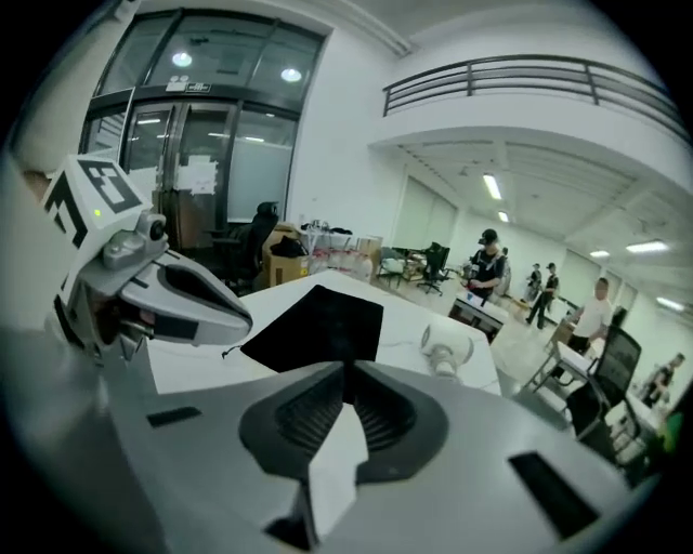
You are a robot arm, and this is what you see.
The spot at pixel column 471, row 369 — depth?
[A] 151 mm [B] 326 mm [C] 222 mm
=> [B]
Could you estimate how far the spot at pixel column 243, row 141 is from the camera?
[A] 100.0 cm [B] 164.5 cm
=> [B]
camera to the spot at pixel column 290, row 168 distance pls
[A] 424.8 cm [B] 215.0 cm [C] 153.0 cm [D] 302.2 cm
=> [B]
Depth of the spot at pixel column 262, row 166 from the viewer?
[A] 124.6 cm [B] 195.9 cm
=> [B]
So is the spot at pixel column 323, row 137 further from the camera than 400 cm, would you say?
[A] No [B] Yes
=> [A]
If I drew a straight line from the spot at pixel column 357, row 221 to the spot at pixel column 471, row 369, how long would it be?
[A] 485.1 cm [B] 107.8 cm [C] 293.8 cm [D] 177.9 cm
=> [C]
